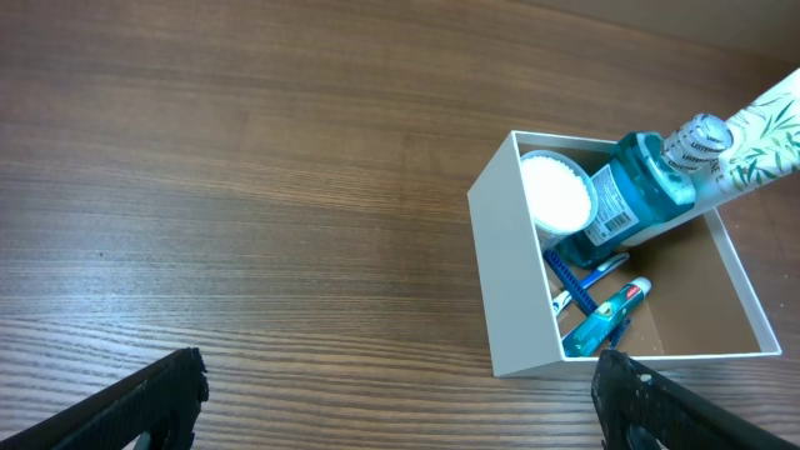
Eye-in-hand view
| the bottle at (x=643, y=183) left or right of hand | right |
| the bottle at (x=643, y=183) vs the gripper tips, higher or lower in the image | higher |
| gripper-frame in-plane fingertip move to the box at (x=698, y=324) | 266 mm to the right; 164 mm down |
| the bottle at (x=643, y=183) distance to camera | 318 mm |
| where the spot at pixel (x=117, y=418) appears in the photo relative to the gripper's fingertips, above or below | below |
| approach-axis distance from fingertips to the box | 213 mm |
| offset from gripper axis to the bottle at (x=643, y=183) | 192 mm to the right; 37 mm down |
